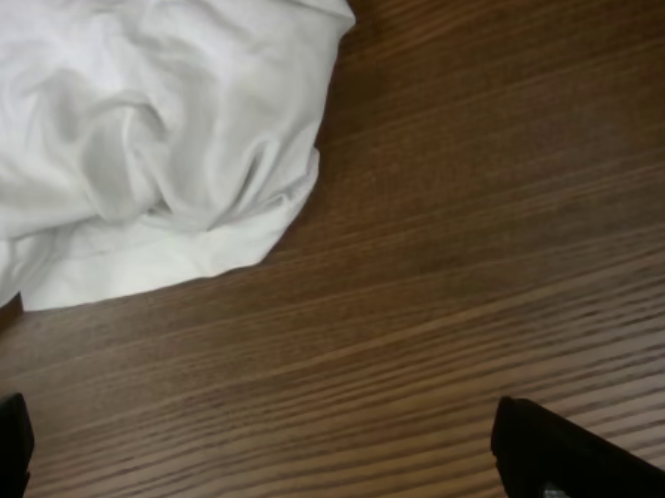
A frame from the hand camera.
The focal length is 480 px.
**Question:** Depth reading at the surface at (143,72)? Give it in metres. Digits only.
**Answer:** 0.200

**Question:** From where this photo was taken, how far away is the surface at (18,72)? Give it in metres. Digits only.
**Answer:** 0.210

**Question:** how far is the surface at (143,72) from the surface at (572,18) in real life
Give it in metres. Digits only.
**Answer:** 0.185

